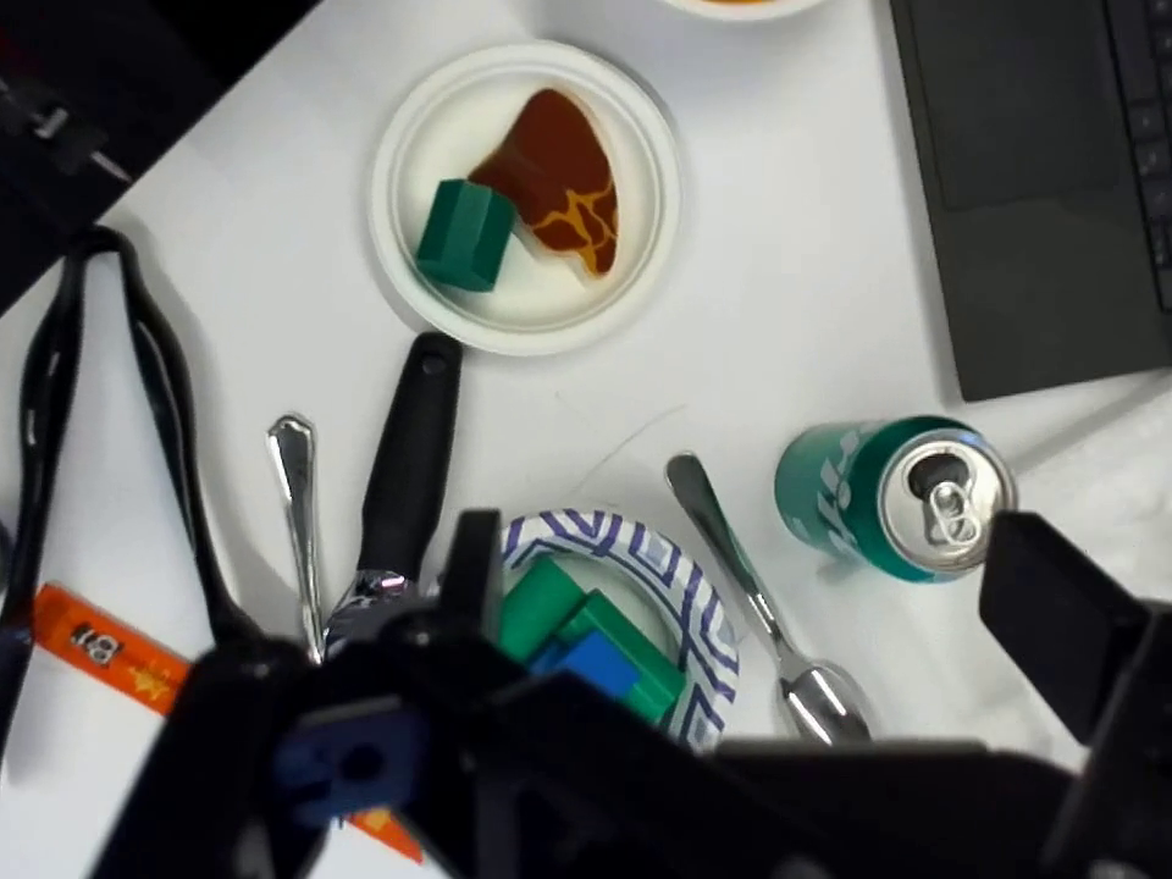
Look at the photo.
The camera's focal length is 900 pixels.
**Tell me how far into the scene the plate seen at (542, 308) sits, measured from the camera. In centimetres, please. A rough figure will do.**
~44 cm

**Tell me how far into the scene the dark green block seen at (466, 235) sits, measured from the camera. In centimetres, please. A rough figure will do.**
~40 cm

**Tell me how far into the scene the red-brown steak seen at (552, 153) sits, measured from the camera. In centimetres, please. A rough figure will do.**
~43 cm

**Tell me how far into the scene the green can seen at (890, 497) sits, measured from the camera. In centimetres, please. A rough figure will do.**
~34 cm

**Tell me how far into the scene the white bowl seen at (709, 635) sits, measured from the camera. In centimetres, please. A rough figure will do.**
~41 cm

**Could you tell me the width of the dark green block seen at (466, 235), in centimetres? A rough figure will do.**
~4 cm

